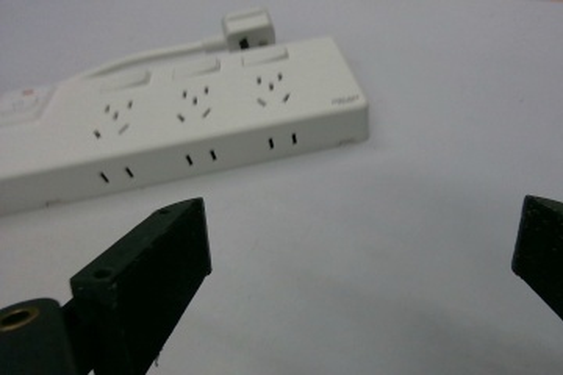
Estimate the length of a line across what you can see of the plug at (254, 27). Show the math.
Real size ≈ 3.4 cm
Endpoints: (223, 33), (271, 24)
Size in the image = √((271 − 223)² + (33 − 24)²) = 49 px
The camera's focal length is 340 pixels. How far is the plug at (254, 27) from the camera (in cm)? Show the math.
Distance from the camera = focal length × real size ÷ size in the image = 340 × 3.4 ÷ 49 = 23.6 cm
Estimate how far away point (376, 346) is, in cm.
12.2
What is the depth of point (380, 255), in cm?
14.6
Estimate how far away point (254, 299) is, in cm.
13.7
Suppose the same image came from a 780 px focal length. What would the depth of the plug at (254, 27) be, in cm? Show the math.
Distance from the camera = focal length × real size ÷ size in the image = 780 × 3.4 ÷ 49 = 54.1 cm
